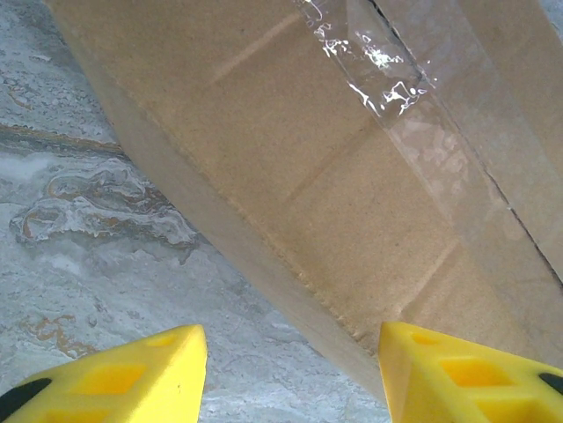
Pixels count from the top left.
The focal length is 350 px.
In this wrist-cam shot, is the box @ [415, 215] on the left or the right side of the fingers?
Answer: Right
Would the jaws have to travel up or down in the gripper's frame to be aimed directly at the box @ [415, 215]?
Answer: Up
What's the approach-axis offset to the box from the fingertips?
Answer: ~0.022 m
